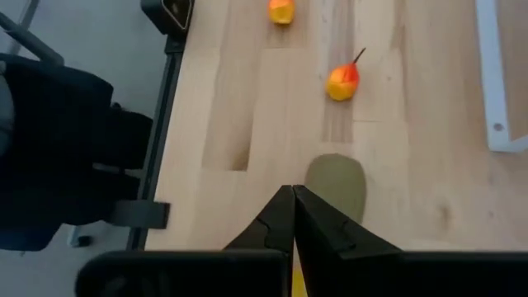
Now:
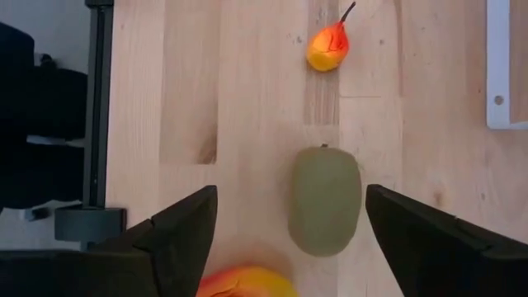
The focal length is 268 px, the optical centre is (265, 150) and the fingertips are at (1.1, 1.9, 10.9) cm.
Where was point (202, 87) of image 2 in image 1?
[241, 112]
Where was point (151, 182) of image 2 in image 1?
[192, 183]
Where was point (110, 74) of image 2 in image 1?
[173, 102]
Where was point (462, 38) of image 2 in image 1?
[460, 76]
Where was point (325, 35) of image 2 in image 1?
[340, 70]
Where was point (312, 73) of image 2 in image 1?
[330, 102]
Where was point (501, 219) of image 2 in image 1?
[509, 236]
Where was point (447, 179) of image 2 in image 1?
[452, 196]
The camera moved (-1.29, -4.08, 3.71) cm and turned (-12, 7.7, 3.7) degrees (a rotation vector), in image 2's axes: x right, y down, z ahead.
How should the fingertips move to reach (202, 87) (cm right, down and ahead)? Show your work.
Same point in image 1: (241, 112)
Lens distortion: small
With the camera's turn undone = (241, 112) rotated by (12, -7.7, -3.7) degrees = (197, 53)
Disparity in y = 53 − 87 = -34 px
Pixels from centre = 53 − 150 = -97 px
Depth = (focal length × move down − pixels from centre × move ahead) / disparity = (268 × (-4.08) − (-97) × 3.71) / (-34) = (-1093.44 − (-359.87)) / (-34) = -733.57 / (-34) = 21.6 cm
Right of the camera = (x − centre x) × depth / focal length = (202 − 265) × 21.6 / 268 = -5.1 cm
Down from the camera = (y − centre y) × depth / focal length = (87 − 150) × 21.6 / 268 = -5.1 cm
From the fingertips = (right, down, depth) − fingertips = (-5.1, -5.1, 21.6) − (1.1, 1.9, 10.9) = (-6.2, -7.0, 10.7) cm
Would closing now pinch that exact spot? no
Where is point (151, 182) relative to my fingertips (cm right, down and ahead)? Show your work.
Same point in image 1: (192, 183)
Lens distortion: small
With the camera's turn undone = (192, 183) rotated by (12, -7.7, -3.7) degrees = (153, 133)
Disparity in y = 133 − 182 = -49 px
Pixels from centre = 133 − 150 = -17 px
Depth = (focal length × move down − pixels from centre × move ahead) / disparity = (268 × (-4.08) − (-17) × 3.71) / (-49) = (-1093.44 − (-63.07)) / (-49) = -1030.37 / (-49) = 21.0 cm
Right of the camera = (x − centre x) × depth / focal length = (151 − 265) × 21.0 / 268 = -8.9 cm
Down from the camera = (y − centre y) × depth / focal length = (182 − 150) × 21.0 / 268 = 2.5 cm
From the fingertips = (right, down, depth) − fingertips = (-8.9, 2.5, 21.0) − (1.1, 1.9, 10.9) = (-10.0, 0.6, 10.1) cm
Would closing now pinch that exact spot? no
